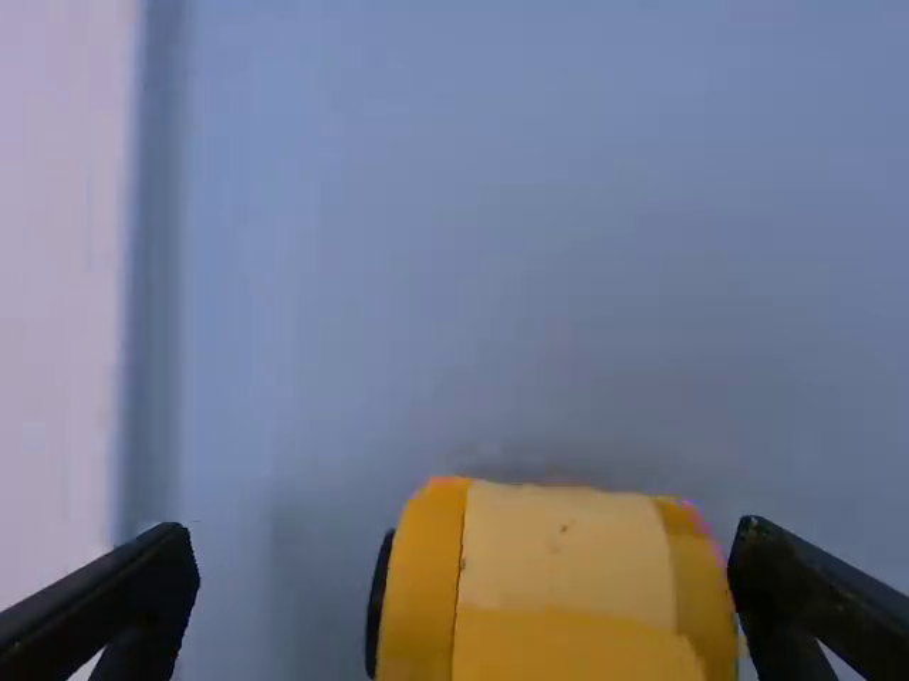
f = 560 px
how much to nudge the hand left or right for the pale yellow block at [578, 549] right 1.7 cm
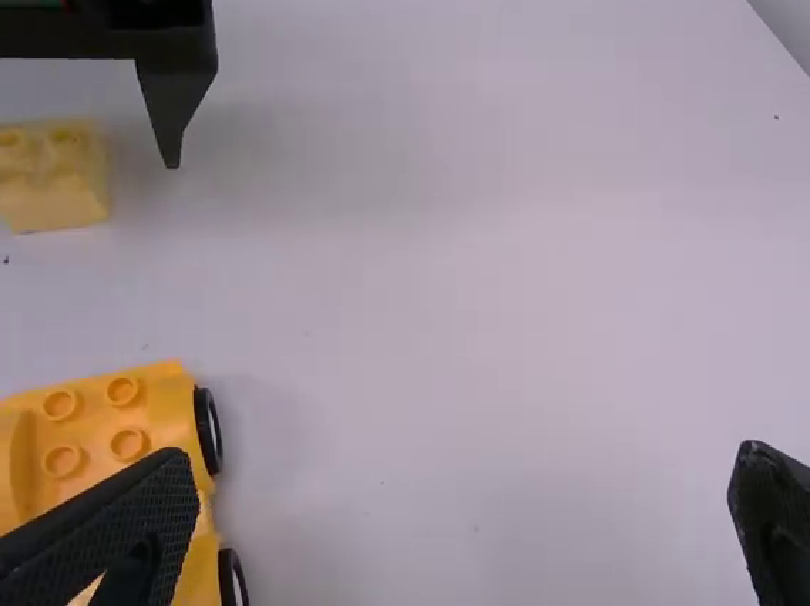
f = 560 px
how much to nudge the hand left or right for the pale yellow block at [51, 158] left 14.4 cm
